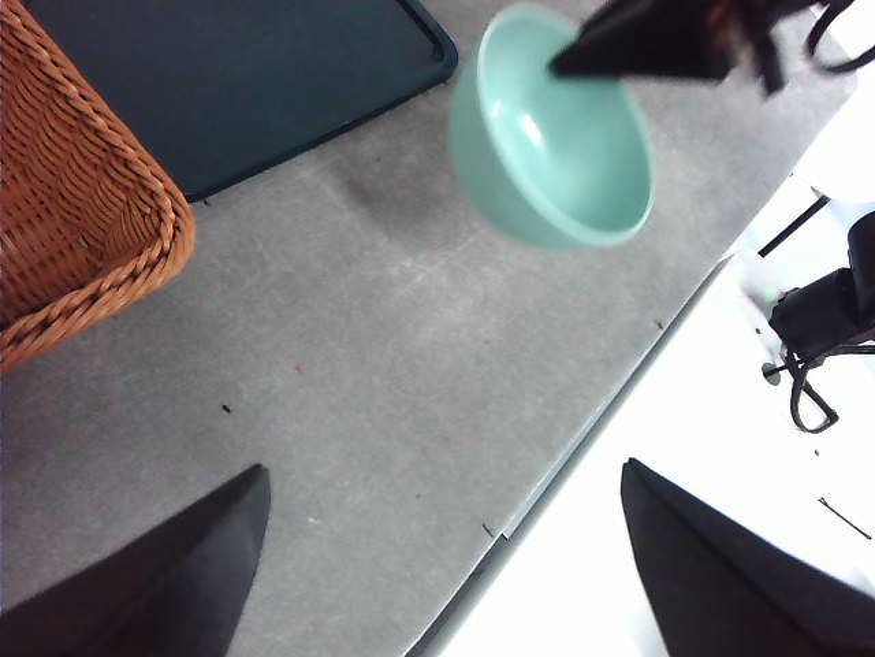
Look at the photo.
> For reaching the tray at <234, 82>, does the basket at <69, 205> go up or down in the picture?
up
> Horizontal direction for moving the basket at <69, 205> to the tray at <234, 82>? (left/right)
right
